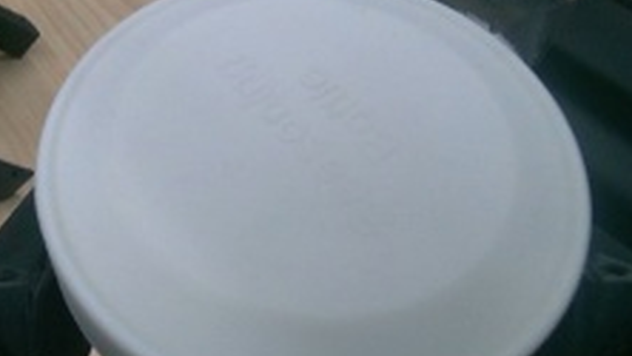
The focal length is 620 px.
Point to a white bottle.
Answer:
(317,237)

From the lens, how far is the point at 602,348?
0.076 m

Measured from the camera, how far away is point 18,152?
0.921 ft

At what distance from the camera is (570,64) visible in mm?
341

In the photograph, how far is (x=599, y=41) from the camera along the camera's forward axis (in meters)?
0.353
